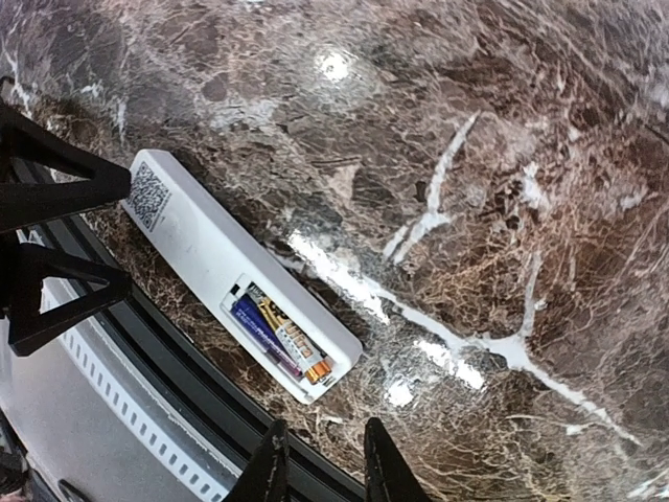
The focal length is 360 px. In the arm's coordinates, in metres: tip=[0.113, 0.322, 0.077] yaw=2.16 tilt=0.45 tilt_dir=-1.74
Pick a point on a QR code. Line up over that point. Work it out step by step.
QR code: pixel (150, 196)
Going straight down, the gripper lands at: (376, 346)
Error right in the picture ≈ -0.108 m
Error up in the picture ≈ 0.070 m
Picture right, in the arm's axes = (cos(yaw), sin(yaw)) = (cos(2.16), sin(2.16)) = (-0.556, 0.831)
Picture up, in the arm's axes = (-sin(yaw), cos(yaw)) = (-0.831, -0.556)
Move = error right · picture right + error up · picture up = -0.108 · (-0.556, 0.831) + 0.070 · (-0.831, -0.556) = (0.002, -0.129) m
New position = tip + move = (0.113, 0.322) + (0.002, -0.129) = (0.115, 0.193) m
Distance to move = √(0.002² + (-0.129)²) = 0.129 m
Lined up to begin with (within 0.02 m)? 0.129 ≥ 0.02, so no
